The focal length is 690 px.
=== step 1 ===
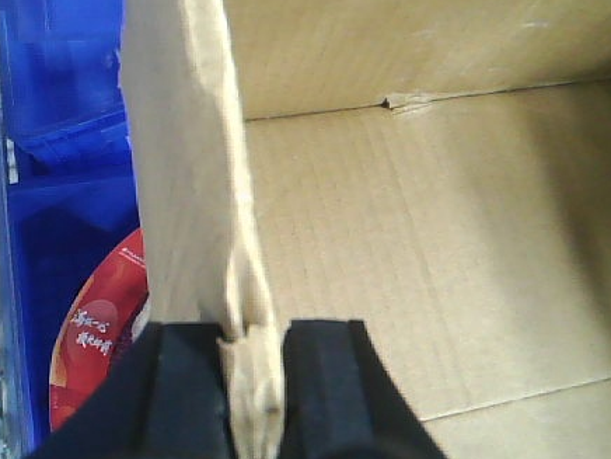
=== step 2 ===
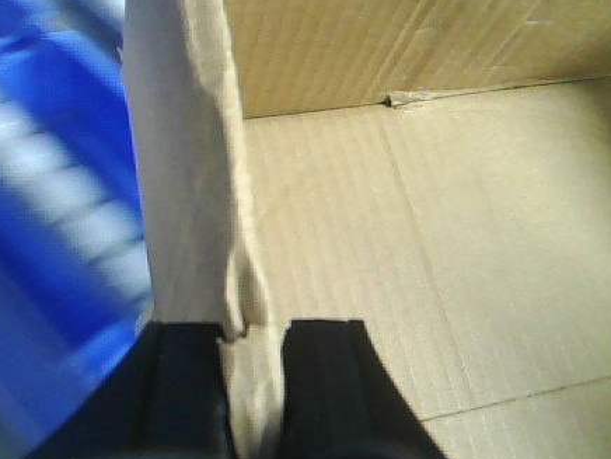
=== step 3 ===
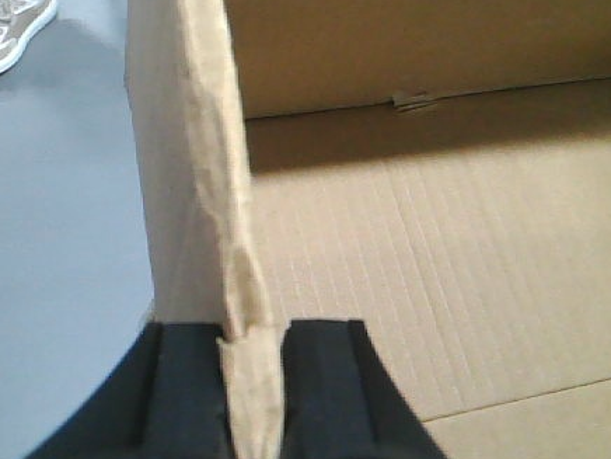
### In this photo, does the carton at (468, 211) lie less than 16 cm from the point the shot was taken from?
nope

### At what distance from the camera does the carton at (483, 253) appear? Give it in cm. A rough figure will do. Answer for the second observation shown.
34 cm

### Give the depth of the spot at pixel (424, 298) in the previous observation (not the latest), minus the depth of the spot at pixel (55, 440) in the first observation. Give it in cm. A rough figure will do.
24 cm

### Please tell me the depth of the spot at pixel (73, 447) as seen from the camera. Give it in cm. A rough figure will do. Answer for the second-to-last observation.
8 cm

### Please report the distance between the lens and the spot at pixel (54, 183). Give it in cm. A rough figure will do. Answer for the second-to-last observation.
39 cm

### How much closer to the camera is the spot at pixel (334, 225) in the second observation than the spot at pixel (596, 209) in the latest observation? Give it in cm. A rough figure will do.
6 cm

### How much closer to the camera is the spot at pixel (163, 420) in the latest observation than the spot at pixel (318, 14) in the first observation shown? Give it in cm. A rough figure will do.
19 cm

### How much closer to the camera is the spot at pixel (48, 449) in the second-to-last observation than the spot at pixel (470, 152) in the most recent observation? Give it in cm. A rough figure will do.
28 cm

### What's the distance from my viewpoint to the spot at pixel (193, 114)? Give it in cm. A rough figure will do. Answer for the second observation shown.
12 cm

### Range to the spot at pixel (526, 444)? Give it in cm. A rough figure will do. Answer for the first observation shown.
32 cm

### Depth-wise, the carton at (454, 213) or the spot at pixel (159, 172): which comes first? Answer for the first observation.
the spot at pixel (159, 172)

